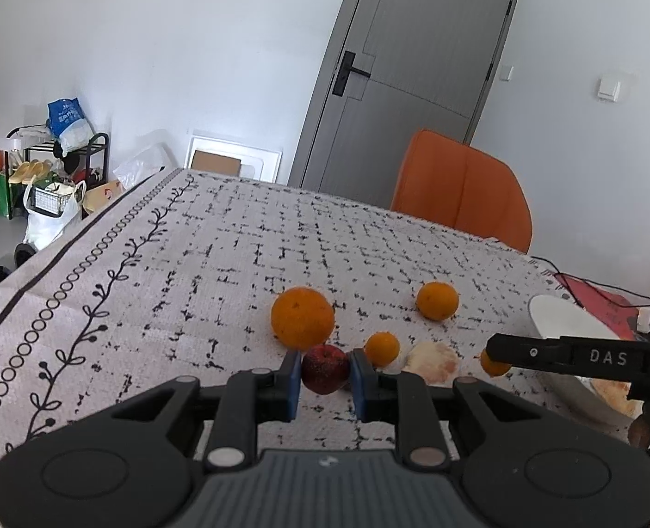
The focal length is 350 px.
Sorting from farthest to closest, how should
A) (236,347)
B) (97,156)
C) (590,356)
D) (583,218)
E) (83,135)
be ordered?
(97,156) → (83,135) → (583,218) → (236,347) → (590,356)

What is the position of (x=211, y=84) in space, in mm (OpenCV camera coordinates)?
(-545, -864, 1430)

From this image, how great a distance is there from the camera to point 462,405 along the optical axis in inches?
3.22

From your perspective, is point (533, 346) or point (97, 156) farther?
point (97, 156)

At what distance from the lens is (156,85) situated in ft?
4.520

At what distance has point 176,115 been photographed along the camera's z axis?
147.5cm

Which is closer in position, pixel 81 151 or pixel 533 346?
pixel 533 346

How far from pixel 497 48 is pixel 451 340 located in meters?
1.873

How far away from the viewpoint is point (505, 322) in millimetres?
337

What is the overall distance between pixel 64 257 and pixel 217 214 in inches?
7.08

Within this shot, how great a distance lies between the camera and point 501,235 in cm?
86.2

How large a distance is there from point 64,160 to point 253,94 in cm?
102.9

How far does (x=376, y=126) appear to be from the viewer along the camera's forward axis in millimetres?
1618

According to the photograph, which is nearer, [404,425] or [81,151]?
[404,425]

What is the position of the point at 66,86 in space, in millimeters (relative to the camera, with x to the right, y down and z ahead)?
(-1372, -957, 1255)

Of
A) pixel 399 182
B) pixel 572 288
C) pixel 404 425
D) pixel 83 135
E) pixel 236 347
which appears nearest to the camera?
pixel 404 425

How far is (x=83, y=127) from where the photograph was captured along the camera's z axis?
1.307m

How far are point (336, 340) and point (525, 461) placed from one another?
0.200m

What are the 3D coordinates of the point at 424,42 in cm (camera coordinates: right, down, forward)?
(49.2, -111.4, 141.0)

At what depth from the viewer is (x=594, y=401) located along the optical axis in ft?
0.658

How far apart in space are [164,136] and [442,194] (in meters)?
1.389

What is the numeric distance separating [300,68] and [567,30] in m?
1.269

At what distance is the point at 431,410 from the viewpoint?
7.6cm
